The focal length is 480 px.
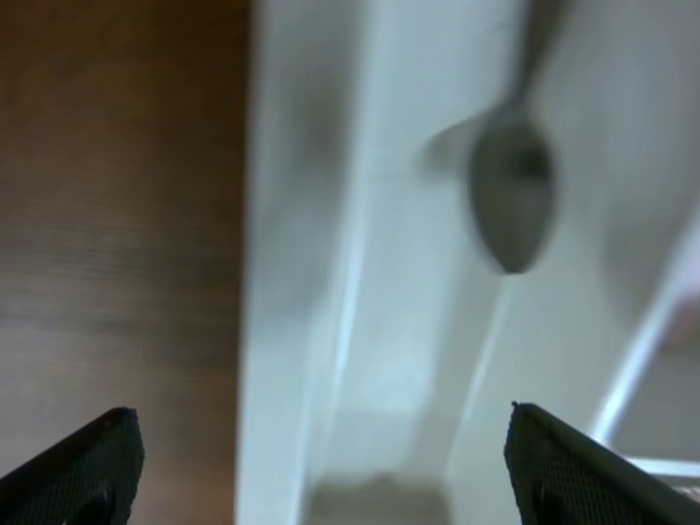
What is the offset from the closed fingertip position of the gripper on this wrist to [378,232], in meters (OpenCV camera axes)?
(0.014, -0.043, 0.054)

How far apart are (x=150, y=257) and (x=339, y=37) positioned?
88 millimetres

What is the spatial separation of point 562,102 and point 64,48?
0.136 metres

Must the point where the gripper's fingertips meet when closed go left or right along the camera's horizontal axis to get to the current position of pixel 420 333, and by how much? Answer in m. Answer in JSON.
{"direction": "right", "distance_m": 0.030}

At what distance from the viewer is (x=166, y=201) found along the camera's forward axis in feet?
0.467

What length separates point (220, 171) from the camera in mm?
139

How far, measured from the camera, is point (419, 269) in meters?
0.155

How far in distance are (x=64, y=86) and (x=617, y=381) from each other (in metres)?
0.167

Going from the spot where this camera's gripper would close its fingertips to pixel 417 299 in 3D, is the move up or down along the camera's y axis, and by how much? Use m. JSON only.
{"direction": "up", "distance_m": 0.021}

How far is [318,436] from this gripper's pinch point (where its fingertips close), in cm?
9.5

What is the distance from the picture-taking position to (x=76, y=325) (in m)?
0.161

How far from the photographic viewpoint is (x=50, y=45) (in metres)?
0.123

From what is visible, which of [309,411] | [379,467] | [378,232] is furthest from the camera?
[379,467]

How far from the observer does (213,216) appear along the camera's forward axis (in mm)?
145

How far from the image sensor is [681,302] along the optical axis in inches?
6.36

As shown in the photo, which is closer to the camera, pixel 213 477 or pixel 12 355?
pixel 12 355

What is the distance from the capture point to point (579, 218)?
5.42 inches

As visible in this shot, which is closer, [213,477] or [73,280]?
[73,280]

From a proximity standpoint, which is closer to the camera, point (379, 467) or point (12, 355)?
point (12, 355)

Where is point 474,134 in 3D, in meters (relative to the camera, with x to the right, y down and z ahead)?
(0.035, -0.036, 0.136)

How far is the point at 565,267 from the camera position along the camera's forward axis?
0.461 ft

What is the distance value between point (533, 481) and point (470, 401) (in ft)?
0.309

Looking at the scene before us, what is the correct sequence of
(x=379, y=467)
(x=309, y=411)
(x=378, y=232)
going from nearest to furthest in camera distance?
(x=309, y=411) < (x=378, y=232) < (x=379, y=467)

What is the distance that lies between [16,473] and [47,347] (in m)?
0.117

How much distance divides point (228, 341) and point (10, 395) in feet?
0.295

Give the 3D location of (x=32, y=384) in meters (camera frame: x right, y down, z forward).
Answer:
(-0.119, 0.046, 0.171)

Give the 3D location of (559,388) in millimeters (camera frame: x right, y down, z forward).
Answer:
(61, 37, 140)
